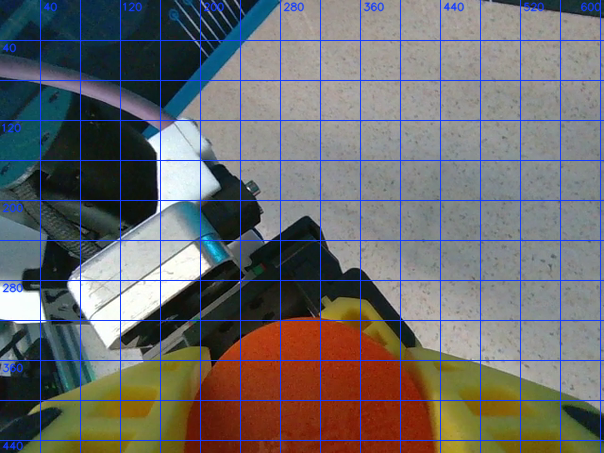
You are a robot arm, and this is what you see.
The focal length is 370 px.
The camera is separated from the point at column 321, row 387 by 2.8 in.
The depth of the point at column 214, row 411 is 2.8 in.
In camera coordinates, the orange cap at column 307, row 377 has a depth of 2.8 in.
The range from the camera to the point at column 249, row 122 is 22.5 in.
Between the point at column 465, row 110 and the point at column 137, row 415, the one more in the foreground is the point at column 137, row 415.
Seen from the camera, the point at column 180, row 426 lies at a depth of 2.6 in.
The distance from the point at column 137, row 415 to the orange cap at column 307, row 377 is 1.3 in.
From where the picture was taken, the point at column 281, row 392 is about 2.8 in away.
